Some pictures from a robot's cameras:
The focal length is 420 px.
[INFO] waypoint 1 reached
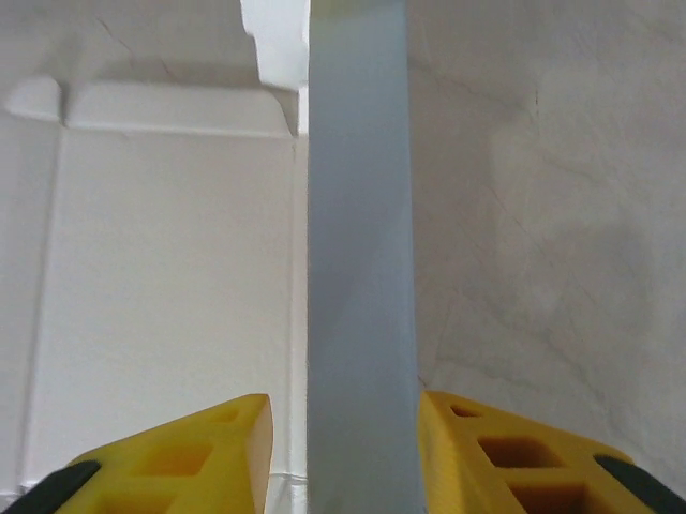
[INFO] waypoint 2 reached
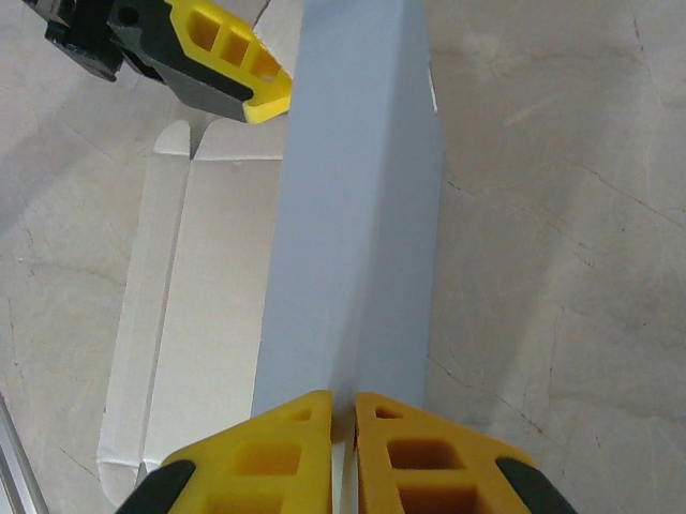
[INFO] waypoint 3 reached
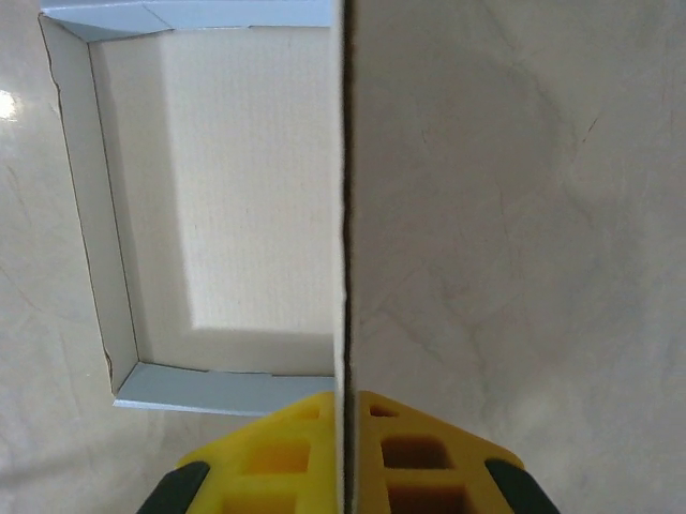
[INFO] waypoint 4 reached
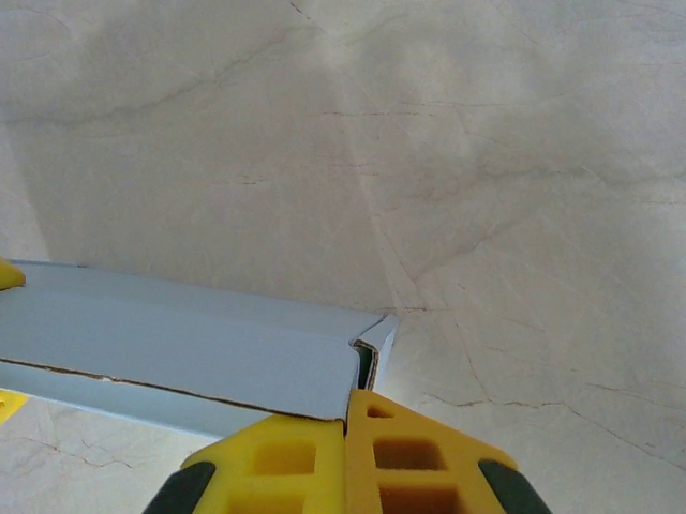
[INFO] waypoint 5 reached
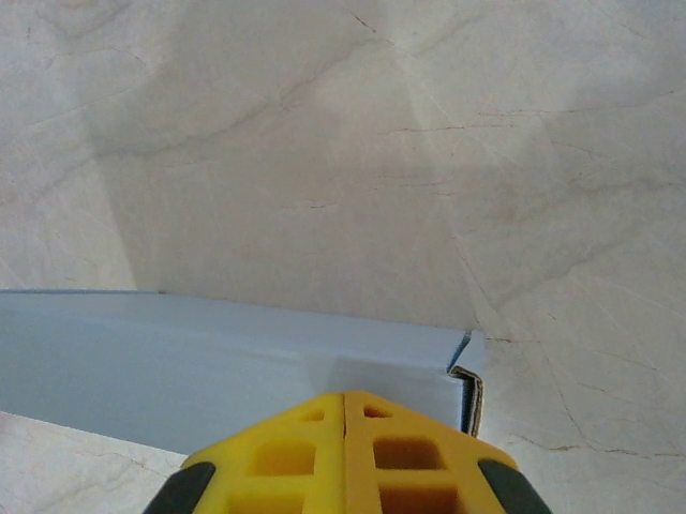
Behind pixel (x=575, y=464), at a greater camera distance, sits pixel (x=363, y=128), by 5.1 centimeters.
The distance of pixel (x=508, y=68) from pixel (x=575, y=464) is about 19.9 centimeters.
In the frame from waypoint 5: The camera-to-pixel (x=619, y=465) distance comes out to 18.7 centimeters.
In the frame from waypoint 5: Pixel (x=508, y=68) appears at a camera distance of 22.1 centimeters.
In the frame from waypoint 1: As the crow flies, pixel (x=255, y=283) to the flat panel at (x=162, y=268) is 5.1 centimeters.
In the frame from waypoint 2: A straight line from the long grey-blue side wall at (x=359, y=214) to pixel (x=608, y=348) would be 15.5 centimeters long.
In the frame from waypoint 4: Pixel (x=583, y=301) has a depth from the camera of 21.5 centimeters.
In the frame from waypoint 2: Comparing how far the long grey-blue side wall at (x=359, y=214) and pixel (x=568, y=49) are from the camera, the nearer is the long grey-blue side wall at (x=359, y=214).
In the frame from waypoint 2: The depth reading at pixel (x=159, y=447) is 25.6 centimeters.
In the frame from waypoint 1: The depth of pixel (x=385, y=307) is 11.2 centimeters.
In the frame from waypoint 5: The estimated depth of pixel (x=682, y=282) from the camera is 18.7 centimeters.
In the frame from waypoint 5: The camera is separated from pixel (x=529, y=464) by 19.8 centimeters.
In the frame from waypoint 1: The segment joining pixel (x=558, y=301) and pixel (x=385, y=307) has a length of 19.2 centimeters.
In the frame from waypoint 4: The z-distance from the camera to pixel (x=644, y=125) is 22.0 centimeters.
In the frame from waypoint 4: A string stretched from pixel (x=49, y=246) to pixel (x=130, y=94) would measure 11.2 centimeters.
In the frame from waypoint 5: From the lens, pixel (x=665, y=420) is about 18.3 centimeters away.
